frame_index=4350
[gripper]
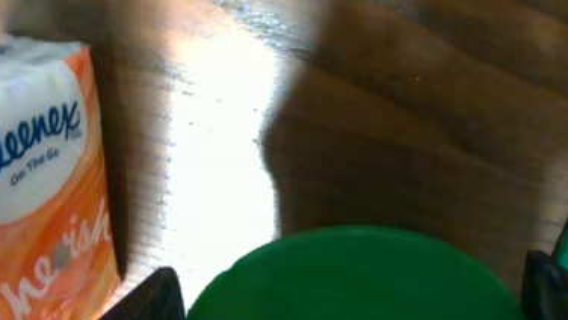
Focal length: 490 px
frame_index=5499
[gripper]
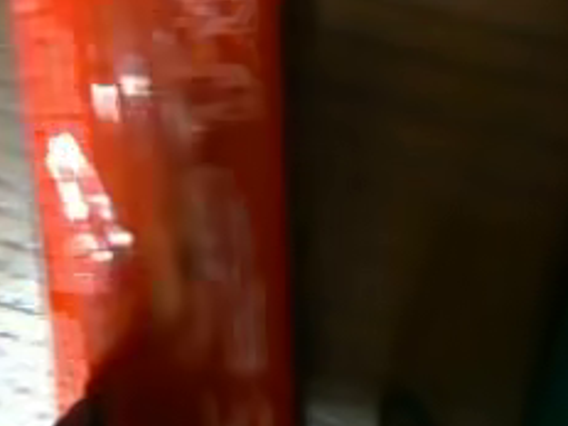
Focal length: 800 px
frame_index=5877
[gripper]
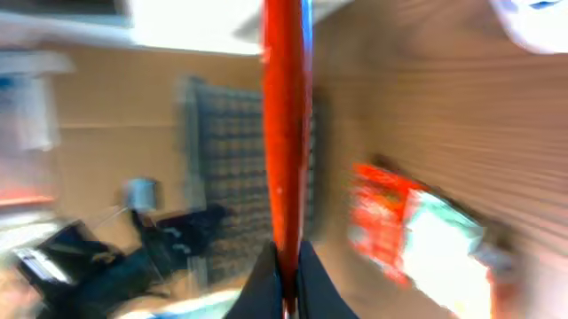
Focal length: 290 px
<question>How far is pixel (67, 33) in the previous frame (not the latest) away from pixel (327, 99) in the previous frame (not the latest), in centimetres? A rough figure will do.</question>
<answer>3 cm</answer>
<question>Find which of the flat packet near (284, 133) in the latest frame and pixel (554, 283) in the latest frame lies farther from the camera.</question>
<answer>pixel (554, 283) in the latest frame</answer>
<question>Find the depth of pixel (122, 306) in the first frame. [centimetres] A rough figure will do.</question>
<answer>8 cm</answer>
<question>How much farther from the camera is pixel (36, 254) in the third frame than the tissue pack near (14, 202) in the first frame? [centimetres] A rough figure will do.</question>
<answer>21 cm</answer>
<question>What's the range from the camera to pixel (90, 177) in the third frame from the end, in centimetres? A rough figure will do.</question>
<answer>12 cm</answer>
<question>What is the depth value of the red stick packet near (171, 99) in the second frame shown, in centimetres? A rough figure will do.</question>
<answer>9 cm</answer>
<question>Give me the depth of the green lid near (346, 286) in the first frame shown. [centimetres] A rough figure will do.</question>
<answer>8 cm</answer>
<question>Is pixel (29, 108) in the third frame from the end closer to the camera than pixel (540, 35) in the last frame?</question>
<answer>yes</answer>
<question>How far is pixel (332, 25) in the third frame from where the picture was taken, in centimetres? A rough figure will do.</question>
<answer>56 cm</answer>
